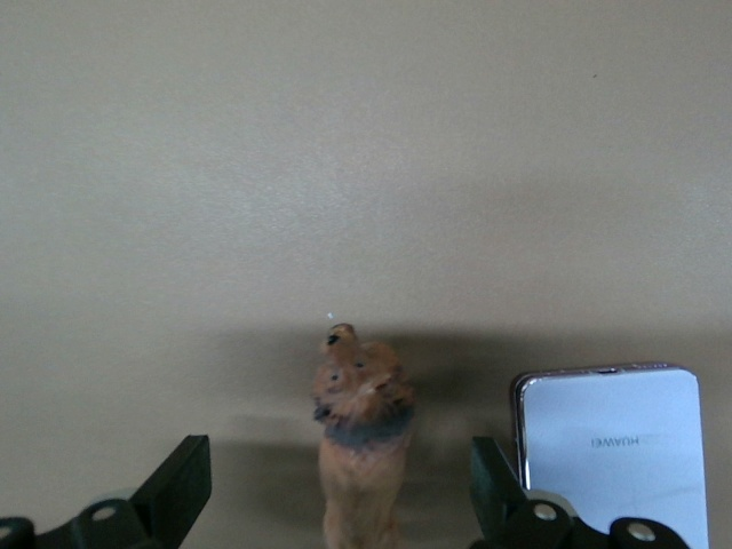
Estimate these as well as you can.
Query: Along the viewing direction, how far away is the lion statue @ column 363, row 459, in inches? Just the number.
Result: 5.6
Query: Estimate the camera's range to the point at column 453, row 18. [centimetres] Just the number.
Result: 19.7
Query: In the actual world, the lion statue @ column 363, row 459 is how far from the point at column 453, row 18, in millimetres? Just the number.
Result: 187
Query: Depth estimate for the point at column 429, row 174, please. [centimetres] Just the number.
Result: 19.8
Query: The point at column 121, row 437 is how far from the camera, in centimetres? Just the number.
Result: 19.9
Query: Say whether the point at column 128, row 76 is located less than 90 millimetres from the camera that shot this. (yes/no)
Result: No.
